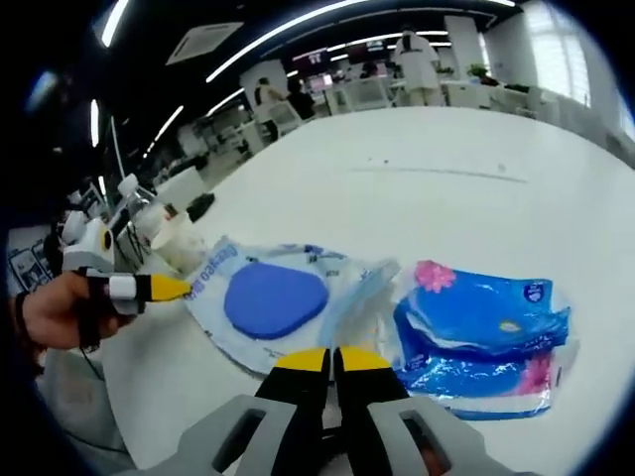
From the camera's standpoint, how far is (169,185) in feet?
4.521

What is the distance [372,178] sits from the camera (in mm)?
300

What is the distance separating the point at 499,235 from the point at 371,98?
229.4cm

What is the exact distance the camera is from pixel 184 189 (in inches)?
57.59

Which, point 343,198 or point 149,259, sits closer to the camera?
point 343,198

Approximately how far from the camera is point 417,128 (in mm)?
432

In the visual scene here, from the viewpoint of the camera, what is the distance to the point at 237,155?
3885 millimetres

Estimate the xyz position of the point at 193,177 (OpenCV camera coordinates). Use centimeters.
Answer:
(-117.7, -62.8, 151.7)

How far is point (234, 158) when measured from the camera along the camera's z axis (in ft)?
12.741

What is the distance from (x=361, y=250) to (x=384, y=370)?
0.137 metres

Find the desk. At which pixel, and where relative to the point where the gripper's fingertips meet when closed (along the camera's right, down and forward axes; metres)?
(446, 169), offset (0.171, -0.175, 0.137)

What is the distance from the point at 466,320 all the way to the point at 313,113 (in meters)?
2.908

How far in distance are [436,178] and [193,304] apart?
0.350 meters

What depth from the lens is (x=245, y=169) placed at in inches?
23.45

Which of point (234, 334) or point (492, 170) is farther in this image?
point (492, 170)

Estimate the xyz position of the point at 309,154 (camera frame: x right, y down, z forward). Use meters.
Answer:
(-0.043, -0.231, 0.481)

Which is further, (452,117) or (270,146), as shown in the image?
(270,146)

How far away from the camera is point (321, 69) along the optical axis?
8.124 feet
